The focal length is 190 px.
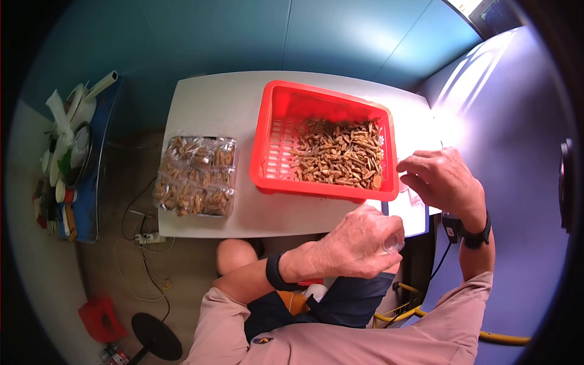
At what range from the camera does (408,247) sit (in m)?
0.773

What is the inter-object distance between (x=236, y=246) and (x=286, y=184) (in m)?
0.201

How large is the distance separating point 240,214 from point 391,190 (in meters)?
0.339

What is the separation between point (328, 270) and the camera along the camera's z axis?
0.205 metres

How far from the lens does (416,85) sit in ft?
1.926

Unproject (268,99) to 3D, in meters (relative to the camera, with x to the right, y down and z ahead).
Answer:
(-0.039, -0.168, 0.333)

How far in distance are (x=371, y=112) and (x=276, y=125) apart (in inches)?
9.59

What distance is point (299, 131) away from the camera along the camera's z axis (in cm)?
44.9

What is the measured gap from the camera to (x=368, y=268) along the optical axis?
19.2 centimetres

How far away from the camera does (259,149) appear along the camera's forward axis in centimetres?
31.7

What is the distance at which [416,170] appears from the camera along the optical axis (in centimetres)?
19.3

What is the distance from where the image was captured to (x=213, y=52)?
1.562ft

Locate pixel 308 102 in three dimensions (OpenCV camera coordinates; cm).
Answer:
(4.5, -18.8, 38.7)

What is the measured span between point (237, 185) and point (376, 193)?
311 mm

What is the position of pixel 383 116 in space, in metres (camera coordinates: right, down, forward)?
(0.224, -0.165, 0.379)

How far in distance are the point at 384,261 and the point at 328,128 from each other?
0.345 metres

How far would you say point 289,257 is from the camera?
0.239 meters
